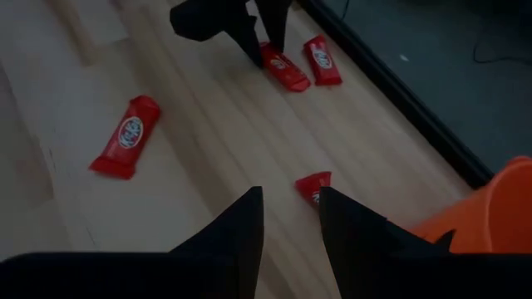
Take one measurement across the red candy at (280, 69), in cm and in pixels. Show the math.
Actual size ~ 2.9 cm
Edges: (275, 76), (290, 60)
Apparent size = sqrt((290 - 275)**2 + (76 - 60)**2) = 22 px
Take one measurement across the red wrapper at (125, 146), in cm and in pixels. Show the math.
Actual size ~ 8.8 cm
Edges: (109, 174), (154, 101)
Apparent size = sqrt((154 - 109)**2 + (174 - 101)**2) = 86 px
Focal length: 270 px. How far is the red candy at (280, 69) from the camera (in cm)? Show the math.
Distance from the camera = focal length * actual size / apparent size = 270 * 2.9 / 22 = 35.6 cm
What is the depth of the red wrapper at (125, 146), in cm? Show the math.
Distance from the camera = focal length * actual size / apparent size = 270 * 8.8 / 86 = 27.6 cm
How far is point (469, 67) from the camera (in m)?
1.696
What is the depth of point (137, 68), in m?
0.320
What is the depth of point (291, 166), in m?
0.294
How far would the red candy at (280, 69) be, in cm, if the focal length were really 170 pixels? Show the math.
Distance from the camera = focal length * actual size / apparent size = 170 * 2.9 / 22 = 22.4 cm
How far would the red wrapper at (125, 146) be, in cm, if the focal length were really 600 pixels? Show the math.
Distance from the camera = focal length * actual size / apparent size = 600 * 8.8 / 86 = 61.4 cm
